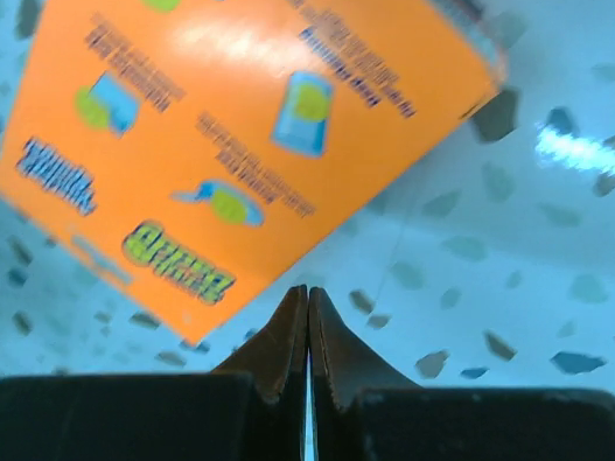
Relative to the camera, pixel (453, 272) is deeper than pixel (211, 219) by 35 millimeters.
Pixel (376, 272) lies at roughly 193 millimeters from the camera.
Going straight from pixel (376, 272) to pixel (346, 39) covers 110 millimeters.
